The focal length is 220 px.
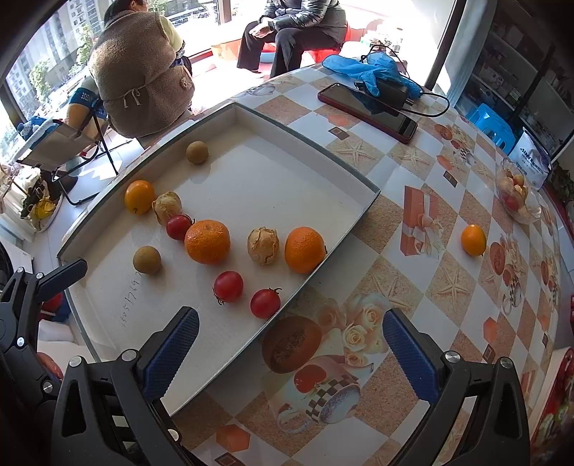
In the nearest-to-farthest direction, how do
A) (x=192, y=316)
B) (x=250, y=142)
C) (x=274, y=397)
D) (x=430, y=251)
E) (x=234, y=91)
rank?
(x=192, y=316)
(x=274, y=397)
(x=430, y=251)
(x=250, y=142)
(x=234, y=91)

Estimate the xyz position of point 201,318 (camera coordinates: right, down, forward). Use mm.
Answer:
(-73, 60, 166)

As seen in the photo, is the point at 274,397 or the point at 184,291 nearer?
the point at 274,397

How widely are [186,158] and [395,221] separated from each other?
24.8 centimetres

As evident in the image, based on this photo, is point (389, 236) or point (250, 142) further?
point (250, 142)

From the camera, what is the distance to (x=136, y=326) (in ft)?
0.512

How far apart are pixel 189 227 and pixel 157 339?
109 mm

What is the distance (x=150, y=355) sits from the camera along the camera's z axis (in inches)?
2.56

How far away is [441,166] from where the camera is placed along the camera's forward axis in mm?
255

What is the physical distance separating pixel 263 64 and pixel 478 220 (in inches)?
71.45

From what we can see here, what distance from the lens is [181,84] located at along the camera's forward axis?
24.34 inches

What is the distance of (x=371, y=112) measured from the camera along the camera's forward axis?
27.9cm

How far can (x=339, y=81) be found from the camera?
12.91 inches

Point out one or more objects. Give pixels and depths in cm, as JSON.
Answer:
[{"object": "shallow white tray", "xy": [309, 143], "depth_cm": 20.8}, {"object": "phone", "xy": [368, 111], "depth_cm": 27.9}, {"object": "large orange", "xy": [207, 241], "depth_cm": 15.9}, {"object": "brown fruit", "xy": [146, 260], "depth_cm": 16.0}]

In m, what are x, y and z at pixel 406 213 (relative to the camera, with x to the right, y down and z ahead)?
(0.129, -0.035, 0.219)

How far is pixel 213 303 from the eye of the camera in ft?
0.564

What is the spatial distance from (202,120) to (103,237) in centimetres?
17.9

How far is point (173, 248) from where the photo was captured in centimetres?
18.7
